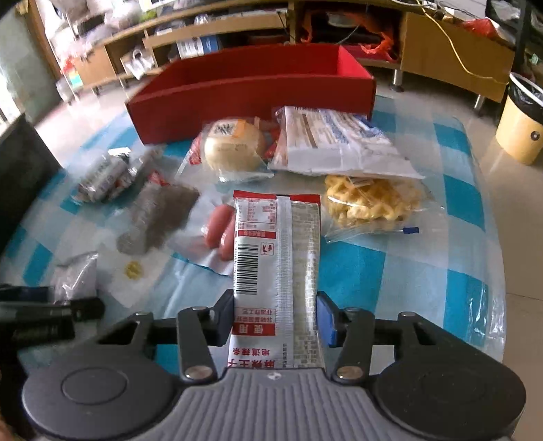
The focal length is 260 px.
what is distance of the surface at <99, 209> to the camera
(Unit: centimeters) around 25.1 centimeters
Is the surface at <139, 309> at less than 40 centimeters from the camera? yes
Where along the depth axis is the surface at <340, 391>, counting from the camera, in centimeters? around 4.7 centimeters
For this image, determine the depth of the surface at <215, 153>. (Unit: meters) around 0.213 meters
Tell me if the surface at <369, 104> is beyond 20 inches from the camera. no
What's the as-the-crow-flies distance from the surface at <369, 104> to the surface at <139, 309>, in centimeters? around 30.4 centimeters
